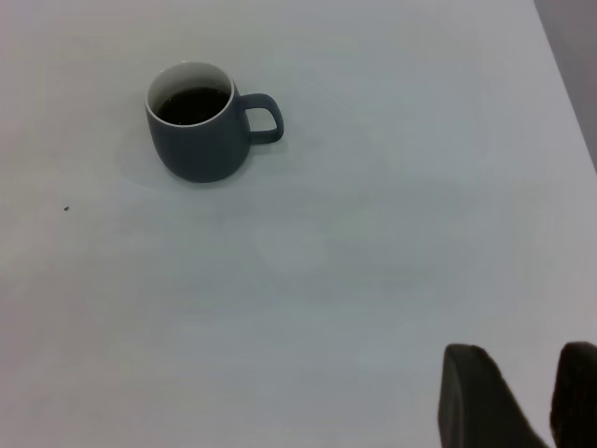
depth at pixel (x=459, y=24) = 68.2 cm
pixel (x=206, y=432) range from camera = 45.7 cm
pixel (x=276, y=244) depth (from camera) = 54.0 cm
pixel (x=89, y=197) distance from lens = 56.9 cm
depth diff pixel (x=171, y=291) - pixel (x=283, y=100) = -10.9 cm
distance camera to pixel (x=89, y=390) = 47.5 cm
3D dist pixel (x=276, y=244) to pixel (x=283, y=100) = 17.9 cm
